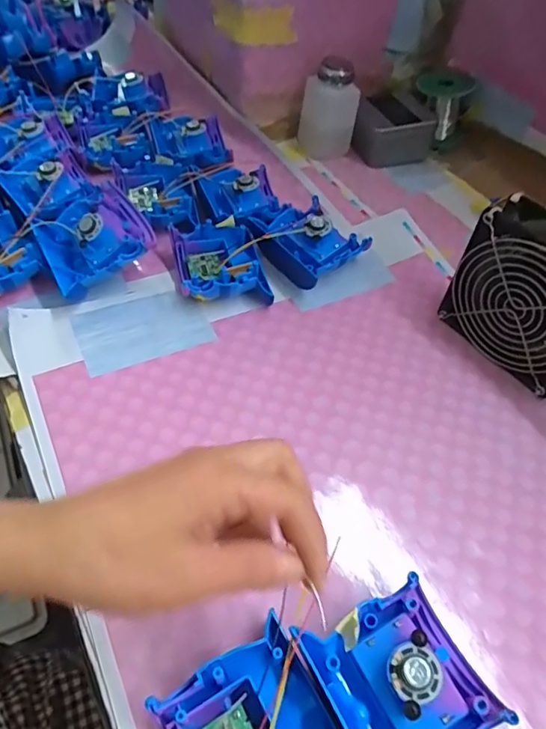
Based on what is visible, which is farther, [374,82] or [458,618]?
[374,82]

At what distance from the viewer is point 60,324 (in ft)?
1.38

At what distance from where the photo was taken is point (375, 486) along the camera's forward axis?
0.37 meters

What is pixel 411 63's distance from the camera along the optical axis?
2.189 feet

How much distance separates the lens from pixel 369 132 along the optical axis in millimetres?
593

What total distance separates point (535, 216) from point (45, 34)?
1.990ft

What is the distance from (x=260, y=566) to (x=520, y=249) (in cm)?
30.3

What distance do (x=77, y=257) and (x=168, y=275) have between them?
3.14 inches

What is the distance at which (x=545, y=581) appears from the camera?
331 millimetres

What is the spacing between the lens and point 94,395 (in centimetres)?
39.3

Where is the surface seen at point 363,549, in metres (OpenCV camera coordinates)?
(0.060, 0.122, 0.338)

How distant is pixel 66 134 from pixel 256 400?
1.293 ft

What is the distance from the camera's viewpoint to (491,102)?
0.64 m

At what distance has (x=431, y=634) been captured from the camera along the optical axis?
0.948ft

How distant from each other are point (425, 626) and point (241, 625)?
0.11m

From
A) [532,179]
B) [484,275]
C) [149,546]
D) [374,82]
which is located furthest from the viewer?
[374,82]

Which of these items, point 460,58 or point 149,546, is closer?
point 149,546

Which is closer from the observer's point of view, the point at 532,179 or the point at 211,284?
the point at 211,284

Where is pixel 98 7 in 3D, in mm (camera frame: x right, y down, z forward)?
(-269, -550, 789)

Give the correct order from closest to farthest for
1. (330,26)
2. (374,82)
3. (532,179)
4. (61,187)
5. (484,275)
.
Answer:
(484,275), (61,187), (330,26), (532,179), (374,82)

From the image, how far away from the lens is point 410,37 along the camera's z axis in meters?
0.64

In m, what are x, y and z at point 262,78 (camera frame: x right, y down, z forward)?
(-0.011, -0.321, 0.575)

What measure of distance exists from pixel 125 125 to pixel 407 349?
0.39m
